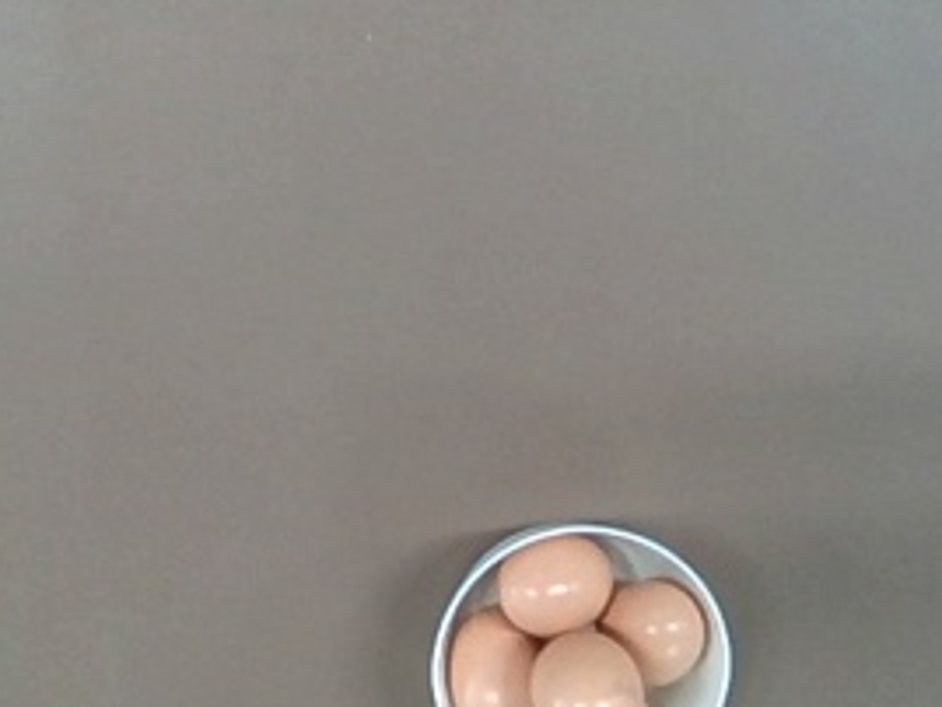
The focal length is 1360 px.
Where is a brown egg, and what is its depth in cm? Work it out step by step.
Location: (653, 617)
Opposite edges: (625, 585), (693, 670)
Size in the image = √((693 - 625)² + (670 - 585)²) = 109 px
Real size ≈ 4.2 cm
Distance from the camera = focal length · real size / size in the image = 1360 · 4.2 / 109 = 52.4 cm
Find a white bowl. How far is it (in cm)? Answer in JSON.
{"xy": [684, 705], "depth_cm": 54.6}
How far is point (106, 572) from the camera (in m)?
0.578
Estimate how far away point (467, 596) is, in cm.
56.3
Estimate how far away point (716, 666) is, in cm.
54.3
